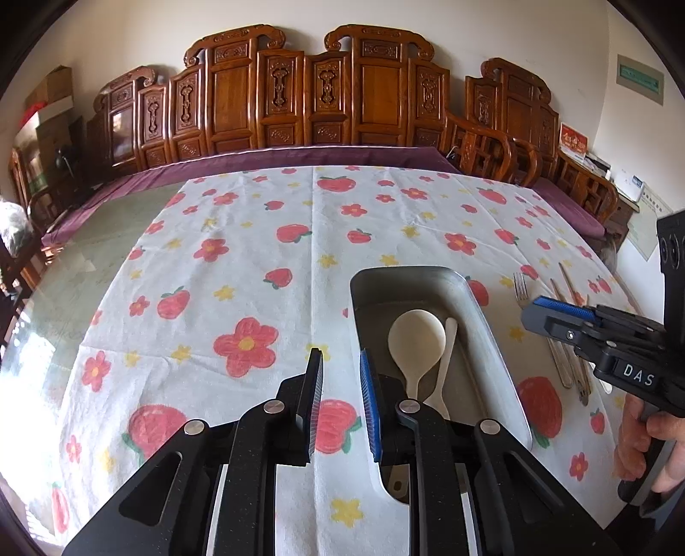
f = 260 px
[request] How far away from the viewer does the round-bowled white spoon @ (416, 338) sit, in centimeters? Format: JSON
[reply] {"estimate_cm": 24.2}
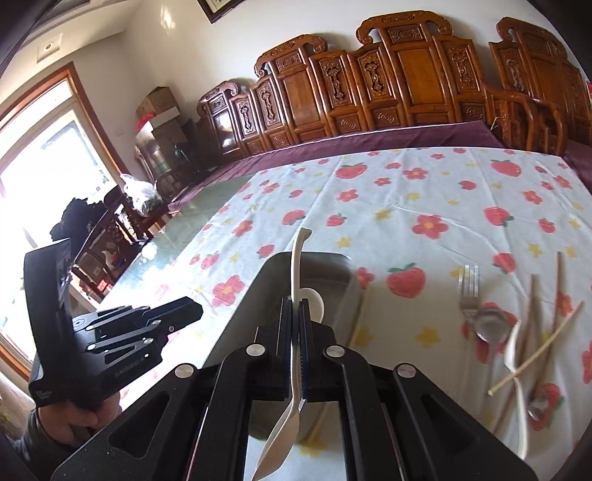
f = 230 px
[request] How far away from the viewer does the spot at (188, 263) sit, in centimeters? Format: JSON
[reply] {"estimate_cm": 50.2}
